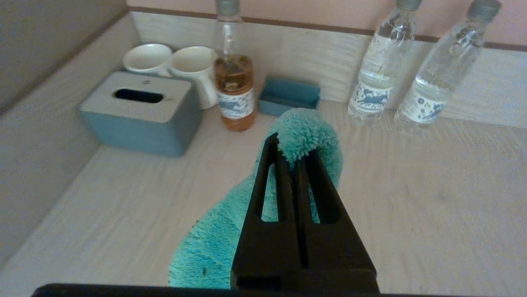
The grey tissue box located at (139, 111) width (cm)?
13.6 centimetres.
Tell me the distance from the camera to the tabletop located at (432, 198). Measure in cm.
41.4 centimetres.
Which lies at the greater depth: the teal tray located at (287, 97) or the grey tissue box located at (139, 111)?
The teal tray.
